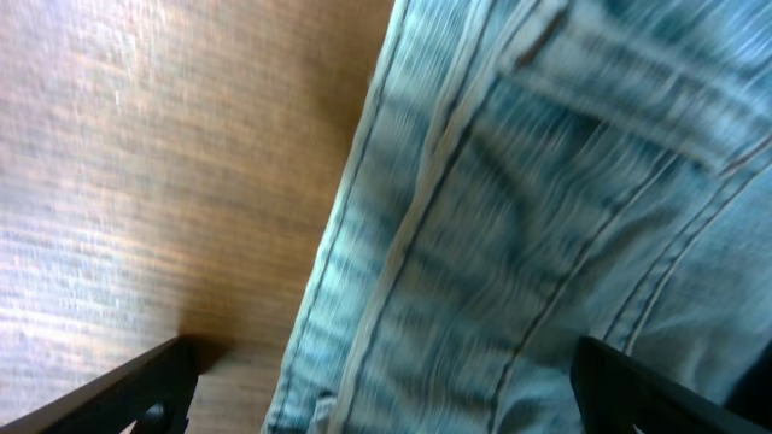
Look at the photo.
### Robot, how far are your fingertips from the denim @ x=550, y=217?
About 55 millimeters from the denim @ x=550, y=217.

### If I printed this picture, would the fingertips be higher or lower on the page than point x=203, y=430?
In the picture, the fingertips appear higher than point x=203, y=430.

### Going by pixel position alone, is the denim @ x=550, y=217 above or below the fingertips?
The denim @ x=550, y=217 appears above the fingertips in the picture.

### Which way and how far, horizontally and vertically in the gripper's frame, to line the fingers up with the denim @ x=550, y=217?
It's 43 millimeters right and 28 millimeters up in the gripper's frame.

